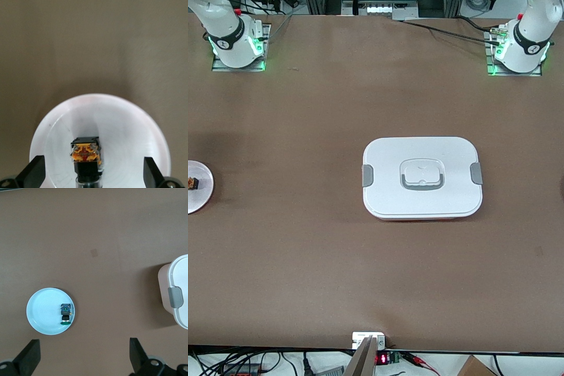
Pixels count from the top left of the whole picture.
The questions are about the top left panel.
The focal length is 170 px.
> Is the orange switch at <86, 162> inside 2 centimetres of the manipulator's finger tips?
no
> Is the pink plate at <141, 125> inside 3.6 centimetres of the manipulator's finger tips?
no
